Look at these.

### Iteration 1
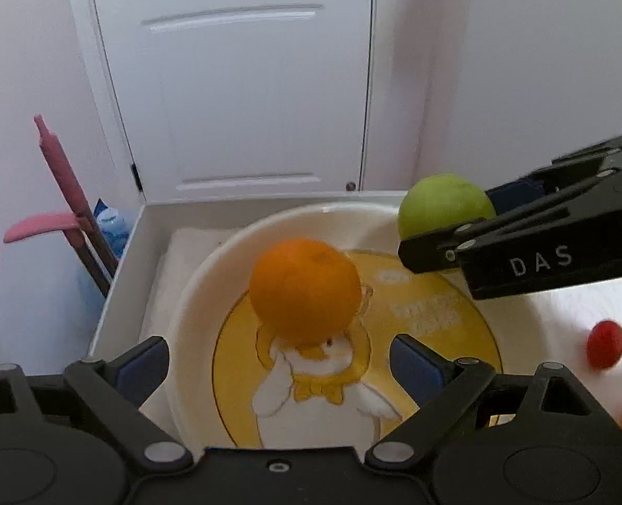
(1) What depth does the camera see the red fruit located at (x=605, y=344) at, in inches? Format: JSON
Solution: {"result_in": 7.5}

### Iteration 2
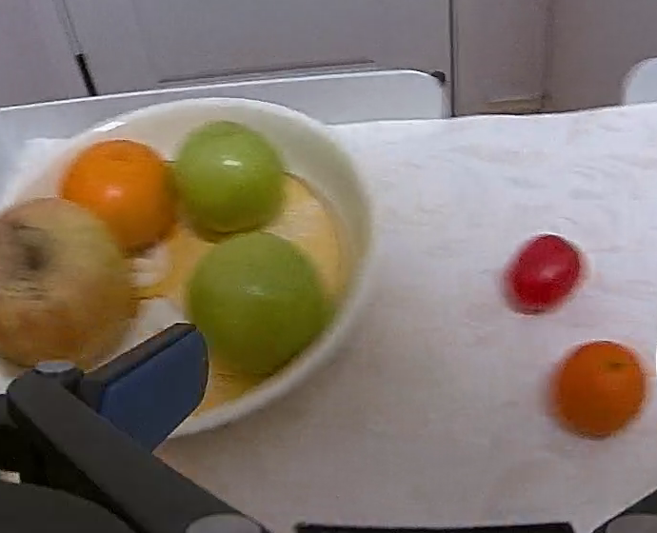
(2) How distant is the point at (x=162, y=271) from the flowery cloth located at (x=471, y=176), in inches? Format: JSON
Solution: {"result_in": 6.5}
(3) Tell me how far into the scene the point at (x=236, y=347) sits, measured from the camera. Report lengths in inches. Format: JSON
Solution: {"result_in": 10.6}
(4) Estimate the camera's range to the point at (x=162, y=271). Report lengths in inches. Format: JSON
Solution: {"result_in": 13.3}

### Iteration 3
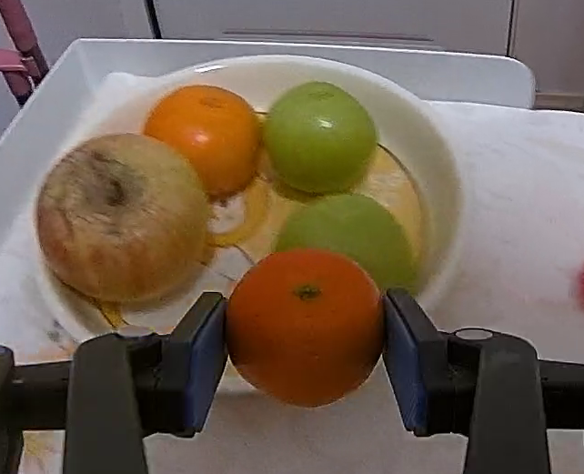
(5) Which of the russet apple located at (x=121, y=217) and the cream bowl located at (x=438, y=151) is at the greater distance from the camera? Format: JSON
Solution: {"result": "cream bowl"}
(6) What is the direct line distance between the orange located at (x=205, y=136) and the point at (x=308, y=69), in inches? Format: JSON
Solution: {"result_in": 3.2}

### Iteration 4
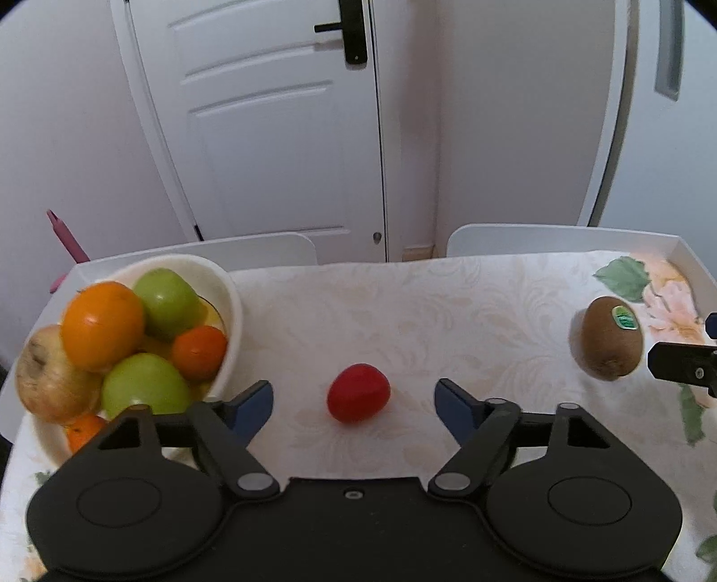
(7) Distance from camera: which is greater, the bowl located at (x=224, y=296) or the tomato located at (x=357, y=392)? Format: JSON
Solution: {"result": "bowl"}
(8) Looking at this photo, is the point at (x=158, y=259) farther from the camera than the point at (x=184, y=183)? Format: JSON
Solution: {"result": false}

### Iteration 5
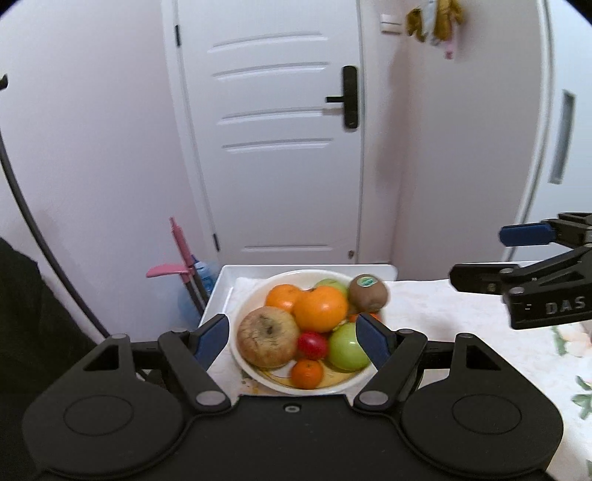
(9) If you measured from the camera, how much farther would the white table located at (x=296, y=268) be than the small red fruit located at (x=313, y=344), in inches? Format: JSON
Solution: {"result_in": 5.5}
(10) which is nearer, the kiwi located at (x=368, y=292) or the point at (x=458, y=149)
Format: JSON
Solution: {"result": "kiwi located at (x=368, y=292)"}
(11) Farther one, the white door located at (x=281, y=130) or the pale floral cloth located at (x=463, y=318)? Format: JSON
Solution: {"result": "white door"}
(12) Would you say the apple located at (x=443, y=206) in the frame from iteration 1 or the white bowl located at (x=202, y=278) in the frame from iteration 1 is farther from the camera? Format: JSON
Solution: {"result": "white bowl"}
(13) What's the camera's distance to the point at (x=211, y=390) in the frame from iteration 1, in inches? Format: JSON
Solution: {"result_in": 7.2}
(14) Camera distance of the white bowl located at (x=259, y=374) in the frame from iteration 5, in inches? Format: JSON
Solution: {"result_in": 11.4}
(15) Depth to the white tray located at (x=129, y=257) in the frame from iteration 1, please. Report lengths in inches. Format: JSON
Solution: {"result_in": 8.3}
